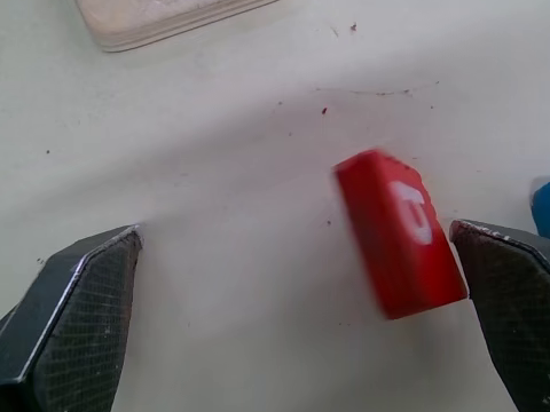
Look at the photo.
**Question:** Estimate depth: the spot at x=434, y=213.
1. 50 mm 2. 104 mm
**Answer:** 2

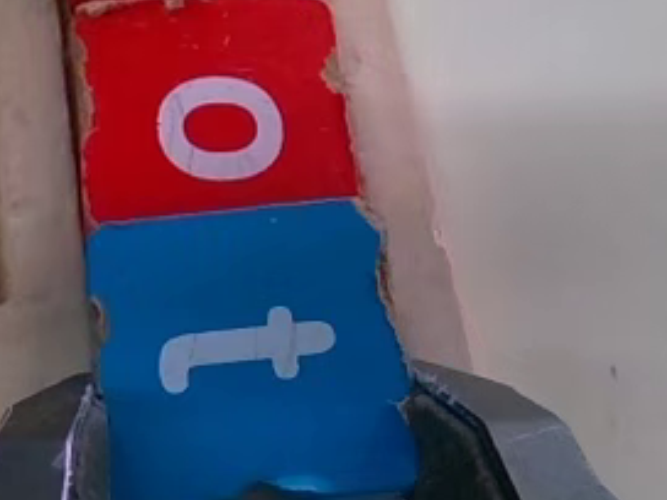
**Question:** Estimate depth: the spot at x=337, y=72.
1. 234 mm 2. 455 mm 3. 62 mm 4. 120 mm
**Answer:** 4

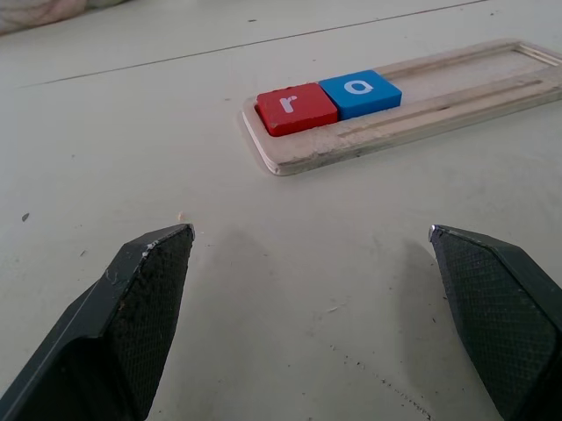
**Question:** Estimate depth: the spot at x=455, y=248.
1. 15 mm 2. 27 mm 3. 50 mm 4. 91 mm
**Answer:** 4

